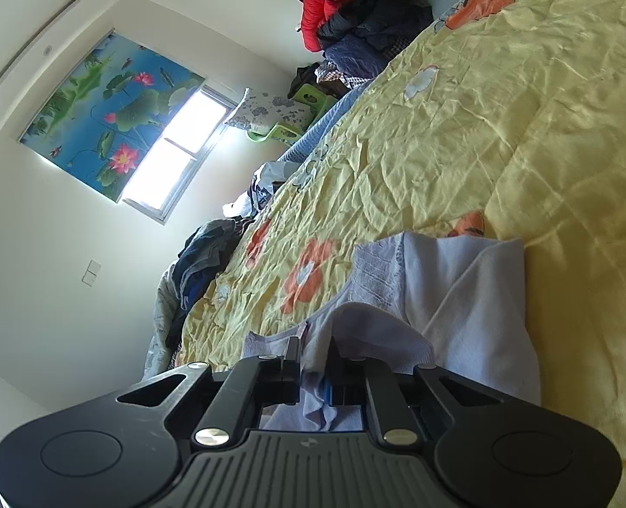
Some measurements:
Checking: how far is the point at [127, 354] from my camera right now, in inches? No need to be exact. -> 77 in
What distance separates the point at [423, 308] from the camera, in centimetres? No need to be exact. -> 17 cm
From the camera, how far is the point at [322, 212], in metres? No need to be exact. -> 0.42 m
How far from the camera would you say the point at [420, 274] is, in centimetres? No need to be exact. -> 18 cm
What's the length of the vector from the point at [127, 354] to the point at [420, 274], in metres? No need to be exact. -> 2.38 m
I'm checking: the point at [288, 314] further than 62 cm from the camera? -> No
